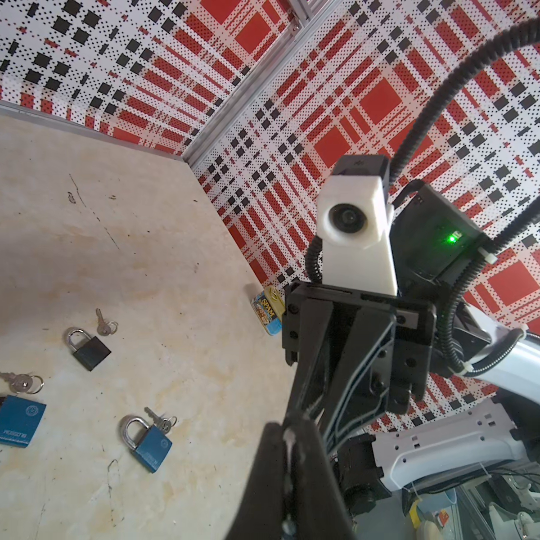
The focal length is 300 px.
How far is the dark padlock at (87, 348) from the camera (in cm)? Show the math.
Actual span: about 5.4 cm
Opposite edges: (69, 330), (101, 362)
Apparent span = sqrt((101 - 69)^2 + (362 - 330)^2) = 45 px
Depth = focal length * actual span / apparent span = 300 * 5.4 / 45 = 36.0 cm
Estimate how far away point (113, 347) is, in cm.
40.7
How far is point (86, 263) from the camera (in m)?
0.443
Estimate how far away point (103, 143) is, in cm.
61.3
